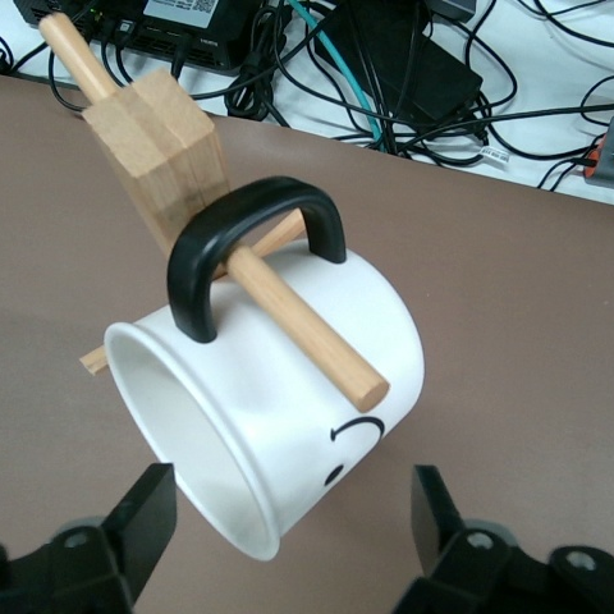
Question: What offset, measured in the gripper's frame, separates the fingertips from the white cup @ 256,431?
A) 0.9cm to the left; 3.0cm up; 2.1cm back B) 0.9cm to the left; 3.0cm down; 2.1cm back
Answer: A) 0.9cm to the left; 3.0cm up; 2.1cm back

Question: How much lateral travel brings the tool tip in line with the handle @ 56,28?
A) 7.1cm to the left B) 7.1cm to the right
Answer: A) 7.1cm to the left

